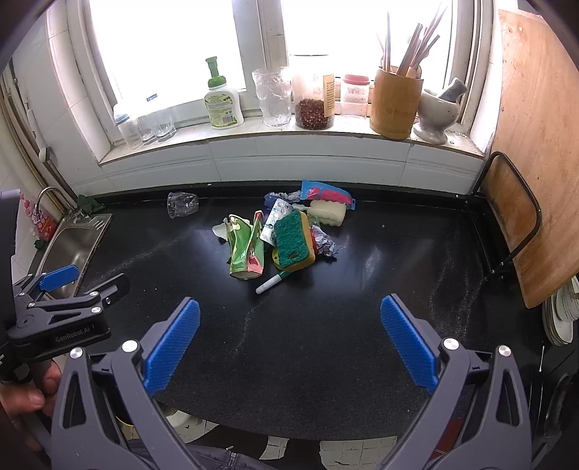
[INFO] distance between the blue-pink wrapper at (326,193) and the white marker at (273,283): 9 inches.
[INFO] the pale sponge at (328,213) z distance from camera: 18 inches.
[INFO] nearer the camera, the blue-pink wrapper at (326,193) or the bamboo utensil holder at (396,105): The bamboo utensil holder.
[INFO] the blister pack at (274,217) → the pale sponge at (328,213) length: 4 inches.
[INFO] the white marker at (273,283) vs the spot at pixel (457,215) nearer: The white marker at (273,283).
[INFO] depth separation the spot at pixel (356,317) to the blister pack at (274,217): 3 inches.
